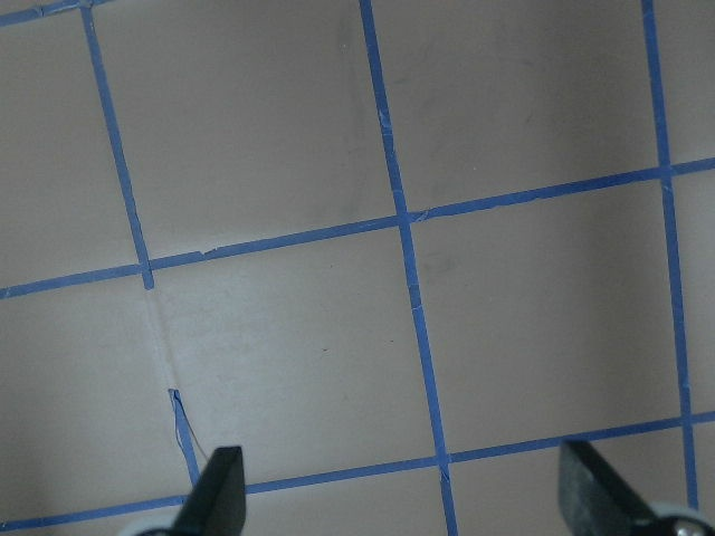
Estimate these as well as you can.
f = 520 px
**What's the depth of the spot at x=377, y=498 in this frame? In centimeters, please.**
It's about 53.1cm away.

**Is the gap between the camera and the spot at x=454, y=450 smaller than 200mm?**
No

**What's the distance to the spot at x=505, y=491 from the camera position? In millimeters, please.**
Approximately 526mm.

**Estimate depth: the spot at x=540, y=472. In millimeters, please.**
522mm.

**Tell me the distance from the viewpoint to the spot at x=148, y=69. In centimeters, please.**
46.0cm, roughly.

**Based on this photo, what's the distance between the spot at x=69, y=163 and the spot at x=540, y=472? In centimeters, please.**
About 54.3cm, straight-line.

